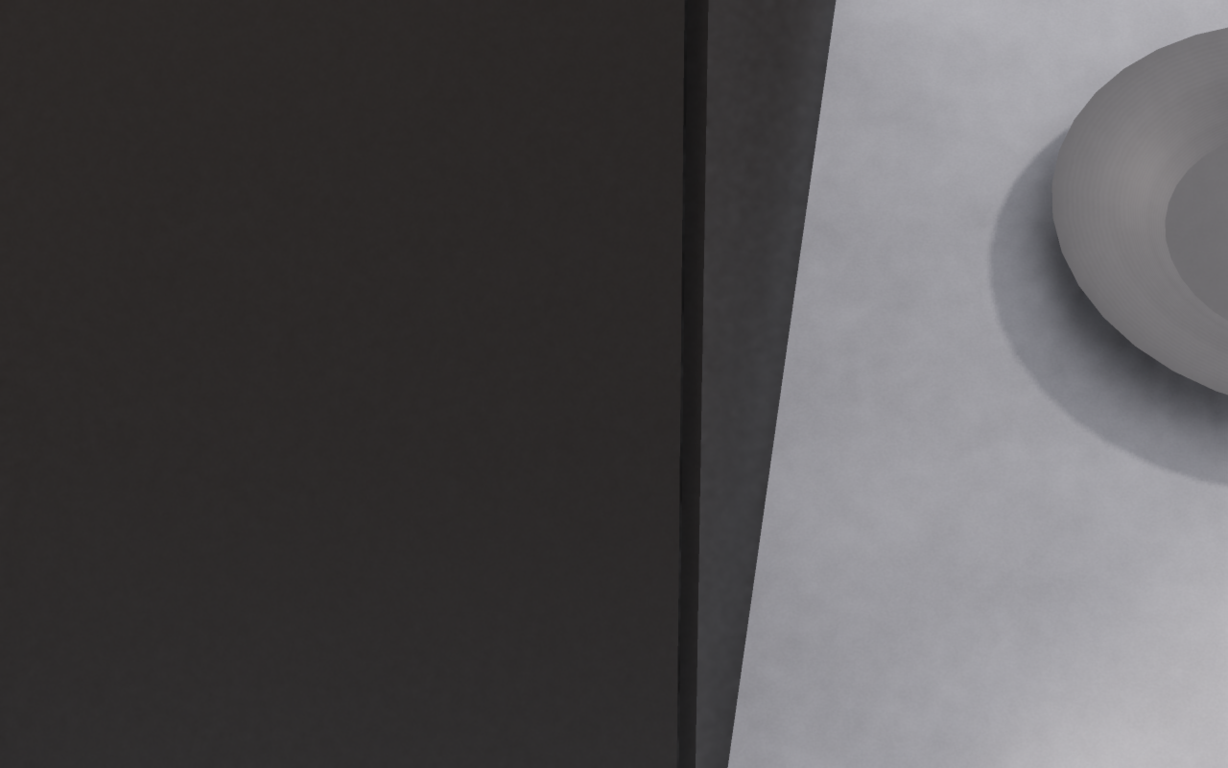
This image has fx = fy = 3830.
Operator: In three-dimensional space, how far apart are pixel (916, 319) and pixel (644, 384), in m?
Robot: 0.331 m.
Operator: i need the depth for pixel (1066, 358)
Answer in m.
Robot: 1.017 m.
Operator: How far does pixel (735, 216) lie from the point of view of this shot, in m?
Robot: 0.756 m.
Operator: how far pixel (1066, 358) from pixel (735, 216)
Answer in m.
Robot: 0.280 m.
